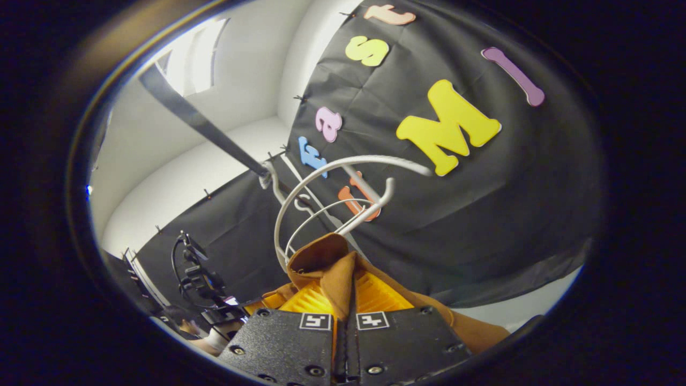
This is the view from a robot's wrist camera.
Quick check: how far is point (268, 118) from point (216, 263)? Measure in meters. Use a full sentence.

distance from point (268, 118) to point (216, 263) is roughly 2.244 meters

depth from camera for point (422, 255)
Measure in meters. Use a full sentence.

Point (422, 255) appears at a camera distance of 0.767 meters.

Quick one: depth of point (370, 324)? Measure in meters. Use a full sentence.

In this image, the depth of point (370, 324) is roughly 0.059 meters.

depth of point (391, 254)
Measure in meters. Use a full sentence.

Point (391, 254) is at a depth of 0.934 meters.

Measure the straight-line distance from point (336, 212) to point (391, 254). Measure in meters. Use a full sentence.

A straight line from point (336, 212) to point (391, 254) would be 0.472 meters long.

